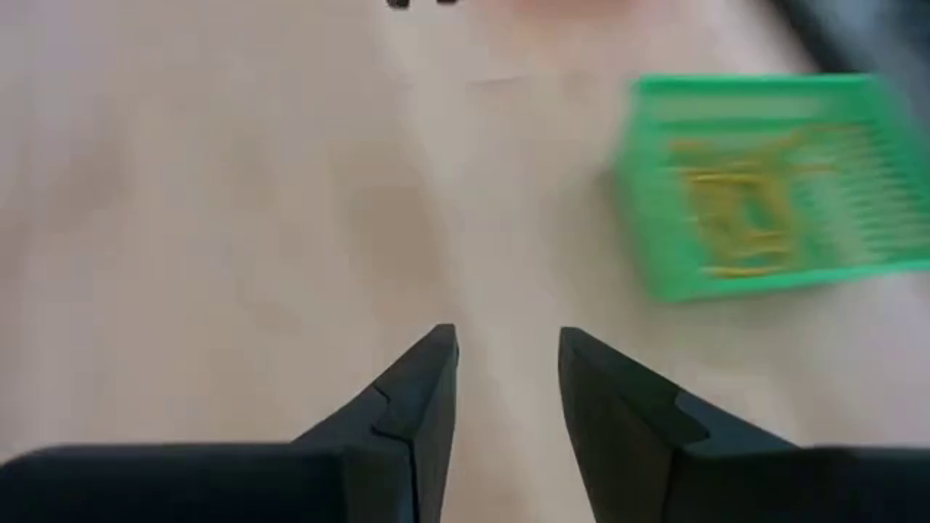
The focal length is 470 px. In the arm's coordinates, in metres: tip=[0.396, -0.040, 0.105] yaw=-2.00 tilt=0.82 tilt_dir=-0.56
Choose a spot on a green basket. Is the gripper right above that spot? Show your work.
Green basket: at (860, 204)
Where the gripper would land: (457, 414)
Offset right in the picture ≈ 0.224 m
Offset up in the picture ≈ 0.114 m
Picture right, in the arm's axes = (cos(yaw), sin(yaw)) = (cos(-2.00), sin(-2.00)) = (-0.416, -0.909)
Picture up, in the arm's axes = (-sin(yaw), cos(yaw)) = (0.909, -0.416)
Move = offset right × picture right + offset up × picture up = 0.224 × (-0.416, -0.909) + 0.114 × (0.909, -0.416) = (0.010, -0.251) m
Target = tip + move = (0.396, -0.040) + (0.010, -0.251) = (0.406, -0.291) m
Distance to move = √(0.010² + (-0.251)²) = 0.251 m
Lined up (within 0.02 m)? 0.251 ≥ 0.02, so no
